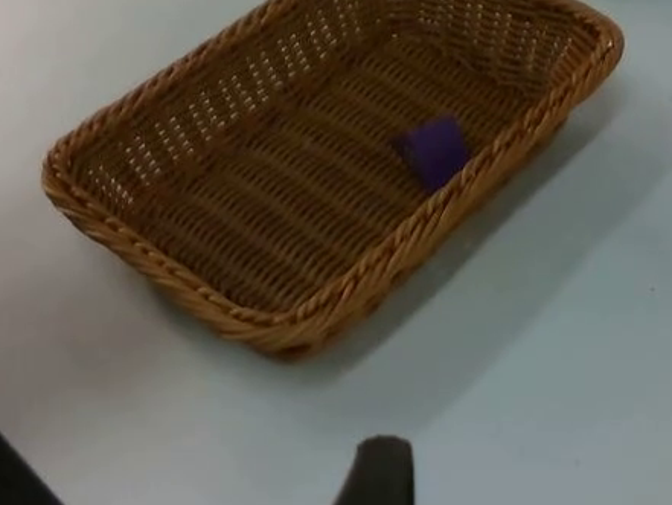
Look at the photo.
Please report the distance between the lens and the block @ <435, 151>. Give it in centimetres. No need to be exact.

51

